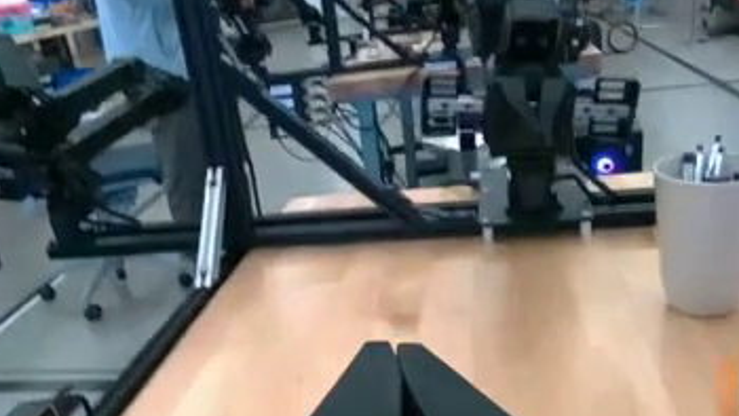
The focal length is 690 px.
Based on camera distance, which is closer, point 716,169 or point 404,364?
point 404,364

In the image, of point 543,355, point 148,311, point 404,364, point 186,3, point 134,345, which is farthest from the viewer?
point 148,311

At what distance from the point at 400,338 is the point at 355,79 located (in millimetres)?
1559

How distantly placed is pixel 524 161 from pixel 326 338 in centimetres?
31.4

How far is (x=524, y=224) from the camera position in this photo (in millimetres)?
787

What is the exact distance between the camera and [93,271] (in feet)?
10.044

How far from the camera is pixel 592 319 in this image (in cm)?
60.1

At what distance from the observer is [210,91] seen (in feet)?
2.625

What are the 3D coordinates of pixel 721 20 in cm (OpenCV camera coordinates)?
(291.1, -155.0, 596.0)

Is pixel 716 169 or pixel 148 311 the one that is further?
pixel 148 311

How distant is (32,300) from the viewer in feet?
9.444

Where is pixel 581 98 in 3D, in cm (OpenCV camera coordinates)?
(18.6, -9.6, 62.3)

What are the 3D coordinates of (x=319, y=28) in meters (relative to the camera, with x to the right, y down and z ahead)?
(-0.174, -0.611, 2.398)

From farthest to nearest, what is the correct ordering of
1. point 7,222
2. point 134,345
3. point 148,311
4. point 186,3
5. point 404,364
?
point 7,222, point 148,311, point 134,345, point 186,3, point 404,364

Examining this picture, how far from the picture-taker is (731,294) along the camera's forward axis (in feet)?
1.876

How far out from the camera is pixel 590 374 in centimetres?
52.7

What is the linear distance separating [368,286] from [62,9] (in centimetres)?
534.5

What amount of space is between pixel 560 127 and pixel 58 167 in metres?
0.633

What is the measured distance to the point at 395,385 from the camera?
87 millimetres

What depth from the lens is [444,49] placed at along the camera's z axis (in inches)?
83.89

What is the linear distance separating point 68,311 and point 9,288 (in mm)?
514

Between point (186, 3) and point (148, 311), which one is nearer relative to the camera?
point (186, 3)

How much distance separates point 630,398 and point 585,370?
0.143 feet
